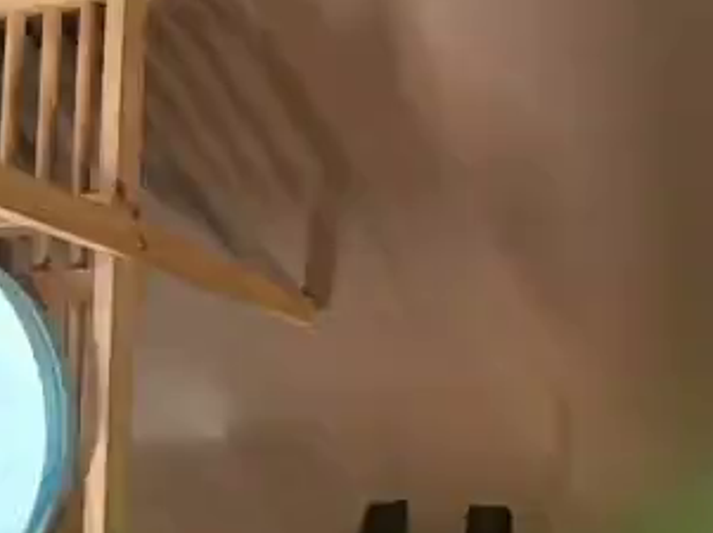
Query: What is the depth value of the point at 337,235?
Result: It's about 58.3 centimeters away.
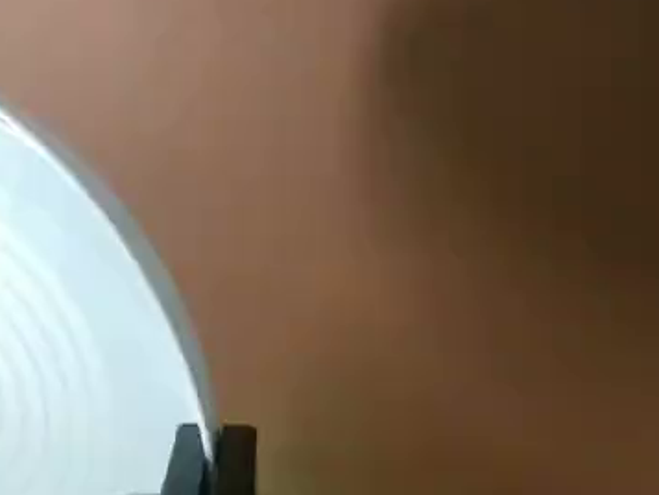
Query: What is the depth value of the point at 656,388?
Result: It's about 29.1 centimeters away.
